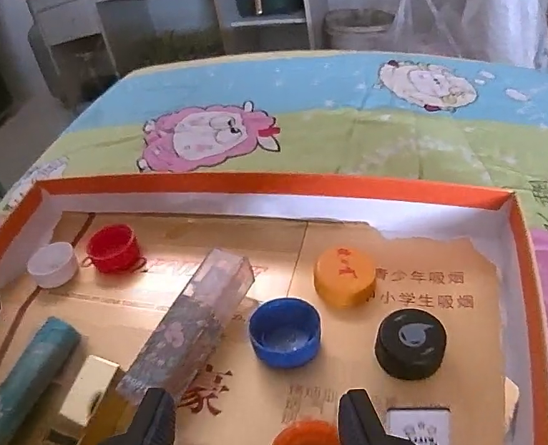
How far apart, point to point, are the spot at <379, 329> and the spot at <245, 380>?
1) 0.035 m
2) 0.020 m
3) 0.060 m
3
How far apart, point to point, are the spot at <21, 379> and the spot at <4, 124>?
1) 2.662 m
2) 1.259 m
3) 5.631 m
1
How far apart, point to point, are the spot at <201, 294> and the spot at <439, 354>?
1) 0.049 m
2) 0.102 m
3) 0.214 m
2
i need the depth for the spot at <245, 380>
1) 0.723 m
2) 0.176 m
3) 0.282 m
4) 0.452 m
2
